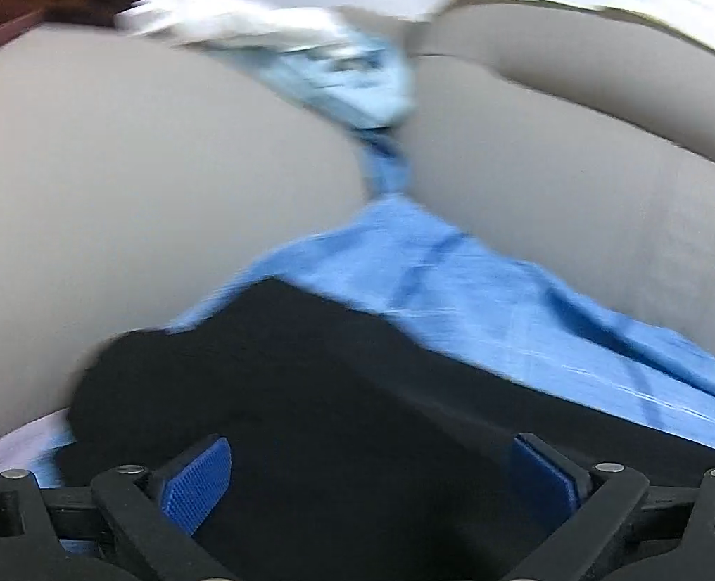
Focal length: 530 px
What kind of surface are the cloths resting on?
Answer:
They are on what looks like a padded grey sofa or seat.
Not the pixel distance, the real one: how far is the spot at pixel (464, 226) from the point near (376, 404)?
Answer:
378 mm
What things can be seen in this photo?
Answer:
A black cloth, a blue cloth, a padded grey seat, some white and light blue items at the back, and the gripper's fingers.
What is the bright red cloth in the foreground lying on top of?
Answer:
The cloth in the foreground is black, not red, and it lies on a blue cloth.
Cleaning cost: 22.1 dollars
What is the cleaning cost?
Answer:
22.1 dollars
